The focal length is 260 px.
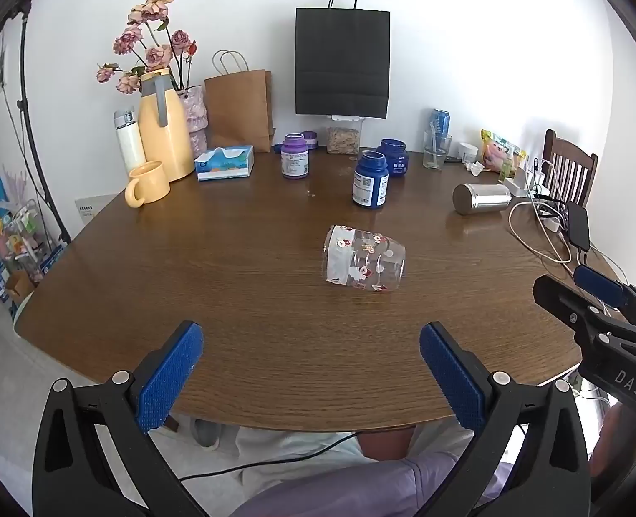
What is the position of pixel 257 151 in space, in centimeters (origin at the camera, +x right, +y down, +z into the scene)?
(-18.6, -33.0, 73.2)

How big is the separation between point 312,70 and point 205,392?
71.3cm

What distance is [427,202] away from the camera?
1.669 ft

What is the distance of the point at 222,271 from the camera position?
342mm

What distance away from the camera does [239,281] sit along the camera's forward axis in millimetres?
329

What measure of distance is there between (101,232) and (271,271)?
1.378 feet

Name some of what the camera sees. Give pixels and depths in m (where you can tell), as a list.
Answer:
- brown wooden table (229,275): 0.338 m
- clear glass cup (363,260)

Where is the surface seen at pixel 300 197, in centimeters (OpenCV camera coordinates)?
(-3.4, -12.1, 50.4)

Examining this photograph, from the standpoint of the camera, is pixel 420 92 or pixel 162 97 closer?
pixel 162 97

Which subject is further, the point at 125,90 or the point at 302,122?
the point at 302,122

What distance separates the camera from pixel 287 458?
10.03 inches

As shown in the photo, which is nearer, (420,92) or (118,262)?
(118,262)

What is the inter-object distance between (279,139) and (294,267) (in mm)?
599

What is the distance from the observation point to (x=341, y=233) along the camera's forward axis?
0.995 ft

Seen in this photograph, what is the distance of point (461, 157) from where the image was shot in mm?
741

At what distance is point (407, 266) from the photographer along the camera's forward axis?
1.173 feet

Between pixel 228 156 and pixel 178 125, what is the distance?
0.193 metres

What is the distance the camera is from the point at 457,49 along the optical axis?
52.9cm
